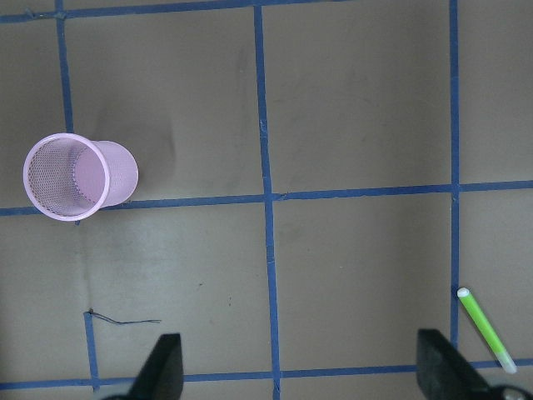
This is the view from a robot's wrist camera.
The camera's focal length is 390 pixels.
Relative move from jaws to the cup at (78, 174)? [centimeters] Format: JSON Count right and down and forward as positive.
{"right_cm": -25.4, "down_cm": -5.3, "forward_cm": 33.9}

